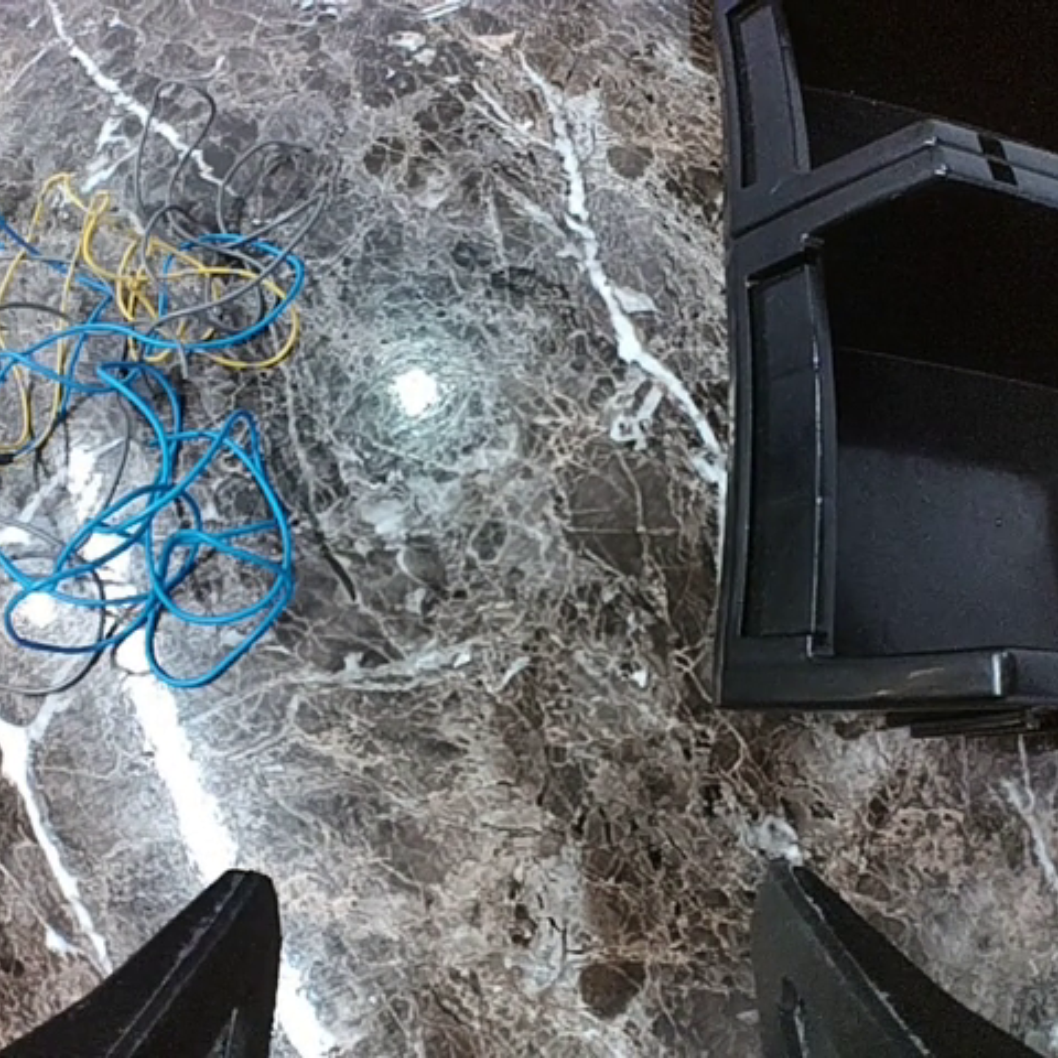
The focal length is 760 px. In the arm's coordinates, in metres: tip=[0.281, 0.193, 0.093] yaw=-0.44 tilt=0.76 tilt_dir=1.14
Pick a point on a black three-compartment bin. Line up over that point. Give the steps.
Black three-compartment bin: pixel (981, 527)
Going straight down, the gripper lands at: (520, 850)
Error right in the image: about 0.133 m
Error up in the image: about 0.078 m
Image right, in the arm's axes = (cos(yaw), sin(yaw)) = (cos(-0.44), sin(-0.44)) = (0.905, -0.426)
Image up, in the arm's axes = (-sin(yaw), cos(yaw)) = (0.426, 0.905)
Move = error right * image right + error up * image up = 0.133 * (0.905, -0.426) + 0.078 * (0.426, 0.905) = (0.154, 0.014) m
Goal = tip + move = (0.281, 0.193) + (0.154, 0.014) = (0.435, 0.207) m
Length of the move = sqrt(0.154^2 + 0.014^2) = 0.155 m
Lined up before moving (within 0.02 m)? 0.155 >= 0.02, so no
